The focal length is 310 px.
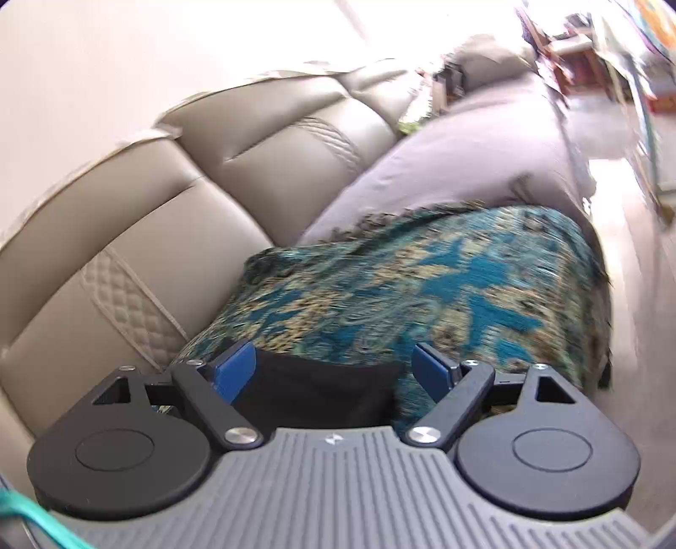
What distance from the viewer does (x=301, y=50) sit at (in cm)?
112.4

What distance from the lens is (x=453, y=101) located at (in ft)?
3.600

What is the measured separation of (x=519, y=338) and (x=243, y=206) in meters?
0.613

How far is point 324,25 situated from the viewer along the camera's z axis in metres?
1.290

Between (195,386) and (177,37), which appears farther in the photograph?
(177,37)

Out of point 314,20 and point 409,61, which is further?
point 409,61

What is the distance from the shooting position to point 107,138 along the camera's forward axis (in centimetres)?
59.0

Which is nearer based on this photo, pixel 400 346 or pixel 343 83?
pixel 400 346

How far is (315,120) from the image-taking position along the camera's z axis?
858 millimetres

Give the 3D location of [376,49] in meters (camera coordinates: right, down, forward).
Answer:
(0.238, -1.277, 1.503)

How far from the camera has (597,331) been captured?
168 millimetres

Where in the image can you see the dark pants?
(320, 392)

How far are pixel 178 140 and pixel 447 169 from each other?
604 millimetres

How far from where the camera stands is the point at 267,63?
0.989 meters

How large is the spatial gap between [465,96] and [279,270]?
1.051 metres

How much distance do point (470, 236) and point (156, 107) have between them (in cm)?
85.5

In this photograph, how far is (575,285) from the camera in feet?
0.590

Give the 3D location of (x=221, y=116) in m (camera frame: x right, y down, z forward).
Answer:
(-0.292, -0.388, 0.703)

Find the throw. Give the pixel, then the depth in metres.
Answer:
(422, 287), 0.251 metres
